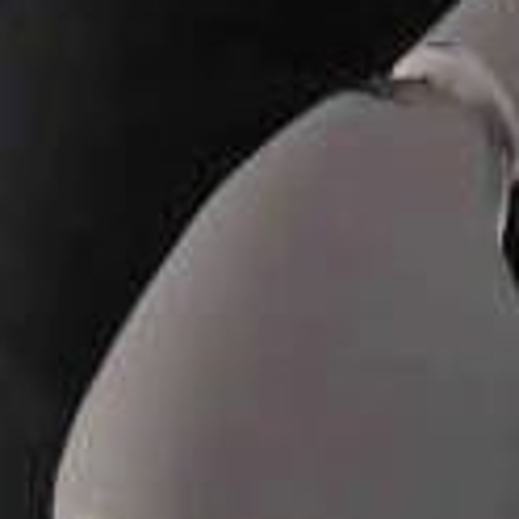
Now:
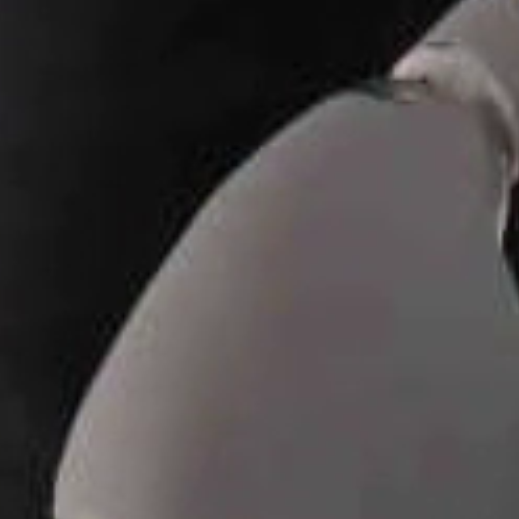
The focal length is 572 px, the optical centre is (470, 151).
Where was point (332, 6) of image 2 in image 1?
[367, 17]
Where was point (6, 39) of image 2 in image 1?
[37, 34]
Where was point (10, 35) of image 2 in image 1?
[41, 30]
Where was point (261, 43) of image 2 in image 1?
[294, 51]
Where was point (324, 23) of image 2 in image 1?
[358, 33]
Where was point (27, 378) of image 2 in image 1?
[51, 372]
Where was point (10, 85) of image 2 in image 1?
[40, 80]
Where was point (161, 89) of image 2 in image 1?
[192, 93]
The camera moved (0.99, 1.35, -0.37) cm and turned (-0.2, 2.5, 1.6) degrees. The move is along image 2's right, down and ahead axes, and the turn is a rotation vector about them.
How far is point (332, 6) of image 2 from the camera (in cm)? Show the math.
In image 1: (367, 17)
Lens distortion: too large to triangulate
Estimated depth: about 74.1 cm
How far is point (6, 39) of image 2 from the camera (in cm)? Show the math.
In image 1: (37, 34)
Lens distortion: too large to triangulate
Estimated depth: about 114.5 cm
